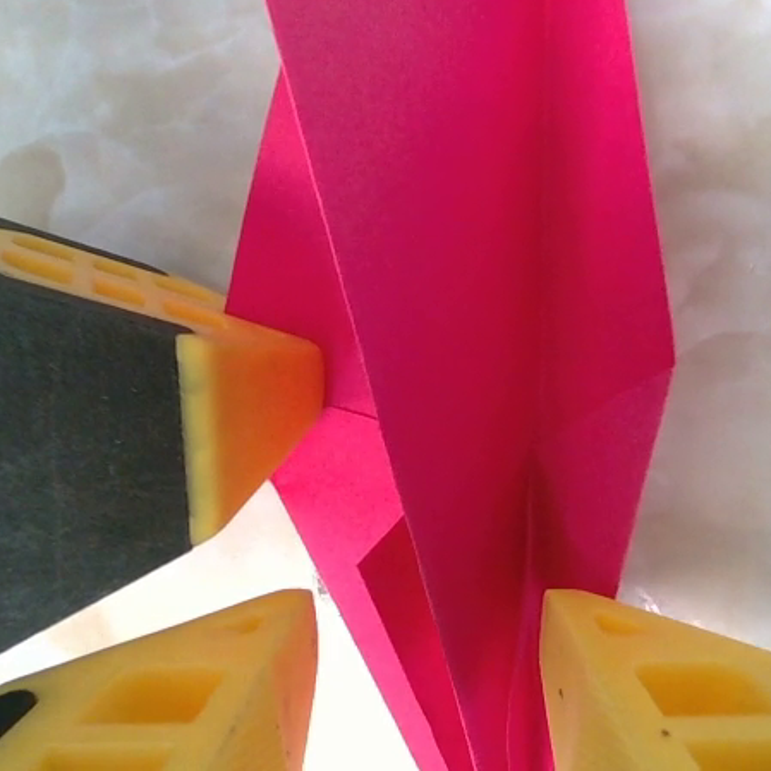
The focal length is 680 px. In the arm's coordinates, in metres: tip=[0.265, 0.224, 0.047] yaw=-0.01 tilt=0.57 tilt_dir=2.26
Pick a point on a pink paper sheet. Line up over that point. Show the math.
Pink paper sheet: pixel (450, 222)
Going straight down, the gripper lands at: (447, 604)
Gap right in the picture ≈ 0.001 m
Gap up in the picture ≈ 0.055 m
Picture right, in the arm's axes = (cos(yaw), sin(yaw)) = (cos(-0.01), sin(-0.01)) = (1.000, -0.010)
Picture up, in the arm's axes = (-sin(yaw), cos(yaw)) = (0.010, 1.000)
Move = gap right · picture right + gap up · picture up = 0.001 · (1.000, -0.010) + 0.055 · (0.010, 1.000) = (0.002, 0.055) m
Goal = tip + move = (0.265, 0.224) + (0.002, 0.055) = (0.267, 0.279) m
Length of the move = √(0.002² + 0.055²) = 0.055 m
Lined up to begin with (within 0.02 m)? 0.055 ≥ 0.02, so no
